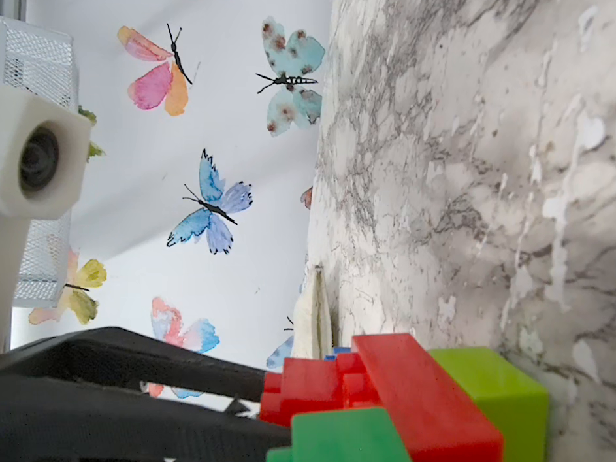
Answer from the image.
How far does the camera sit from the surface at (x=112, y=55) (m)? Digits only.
0.658

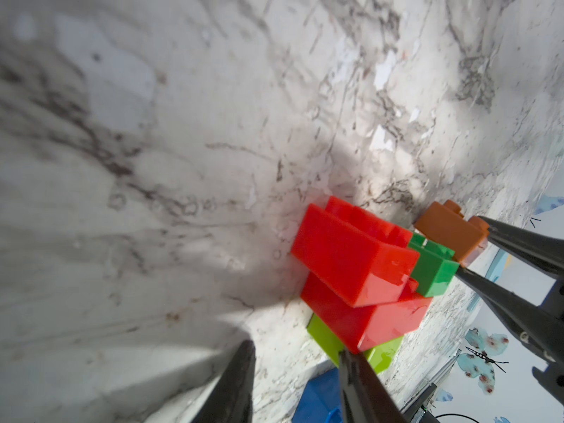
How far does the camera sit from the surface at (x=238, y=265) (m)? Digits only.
0.078

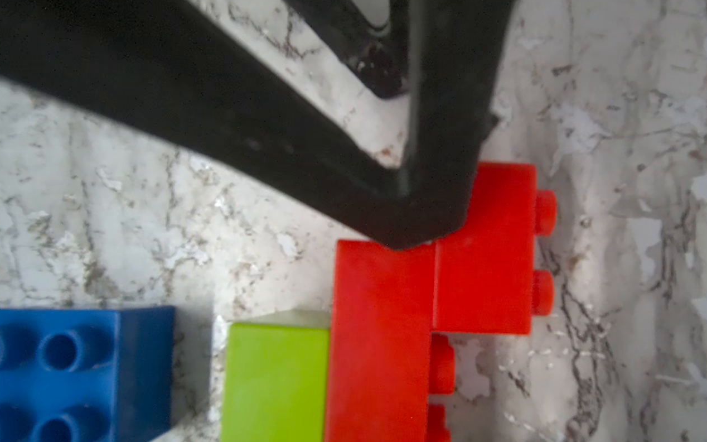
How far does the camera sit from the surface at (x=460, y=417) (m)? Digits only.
0.092

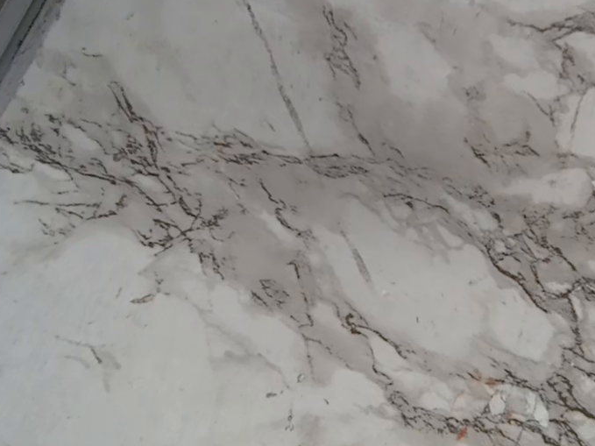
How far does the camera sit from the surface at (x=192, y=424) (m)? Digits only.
0.254

